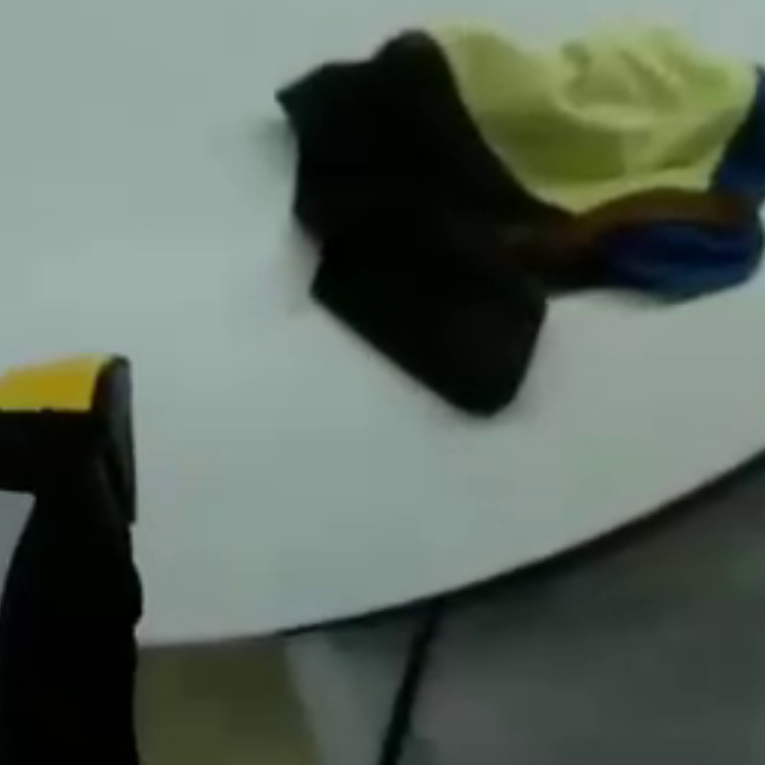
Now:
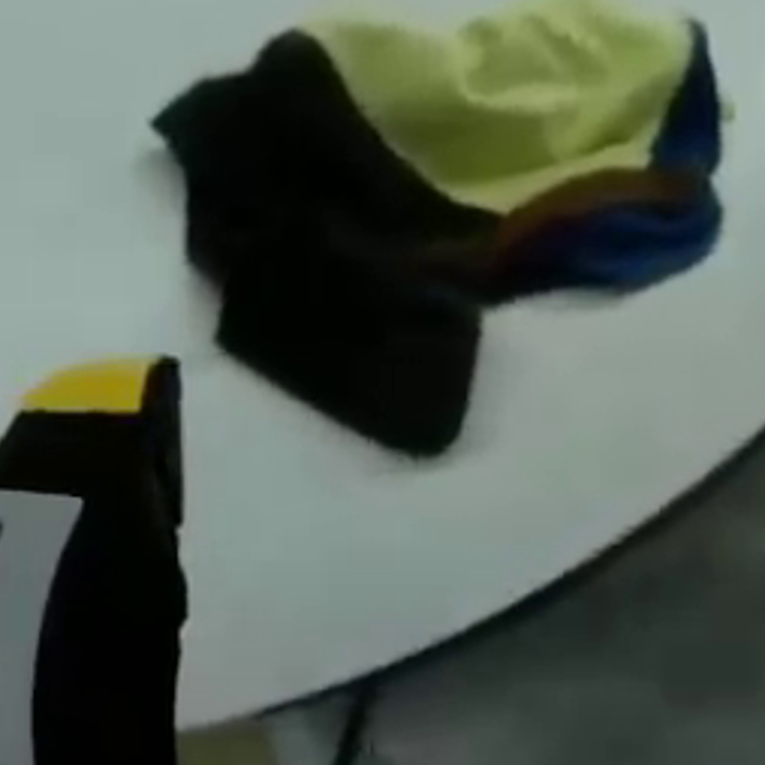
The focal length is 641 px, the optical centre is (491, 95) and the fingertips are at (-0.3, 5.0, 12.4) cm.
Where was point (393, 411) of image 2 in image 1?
[458, 373]
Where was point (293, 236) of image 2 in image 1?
[391, 210]
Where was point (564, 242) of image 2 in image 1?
[625, 246]
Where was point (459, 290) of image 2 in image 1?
[531, 276]
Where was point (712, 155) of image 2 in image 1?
[763, 189]
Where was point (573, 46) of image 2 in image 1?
[655, 78]
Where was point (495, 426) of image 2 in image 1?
[549, 398]
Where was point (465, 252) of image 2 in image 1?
[540, 244]
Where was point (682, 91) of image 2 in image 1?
[744, 129]
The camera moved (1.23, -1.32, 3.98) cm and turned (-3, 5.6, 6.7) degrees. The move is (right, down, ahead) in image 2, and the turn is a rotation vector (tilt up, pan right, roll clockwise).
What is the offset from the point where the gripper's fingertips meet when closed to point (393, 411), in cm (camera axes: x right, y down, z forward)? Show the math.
In image 1: (458, 373)
Lens distortion: too large to triangulate
Estimated depth ≈ 22.1 cm
Right of the camera ≈ -3.8 cm
Down from the camera ≈ 12.0 cm
From the fingertips = (right, down, depth) - fingertips = (-3.8, 12.0, 22.1) - (-0.3, 5.0, 12.4) = (-3.5, 7.0, 9.7) cm
Between the fingers? no
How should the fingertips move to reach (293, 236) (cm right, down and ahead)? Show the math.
In image 1: (391, 210)
Lens distortion: too large to triangulate
Estimated depth ≈ 25.2 cm
Right of the camera ≈ -8.2 cm
Down from the camera ≈ 5.9 cm
From the fingertips = (right, down, depth) - fingertips = (-8.2, 5.9, 25.2) - (-0.3, 5.0, 12.4) = (-7.9, 0.9, 12.8) cm
Between the fingers? no
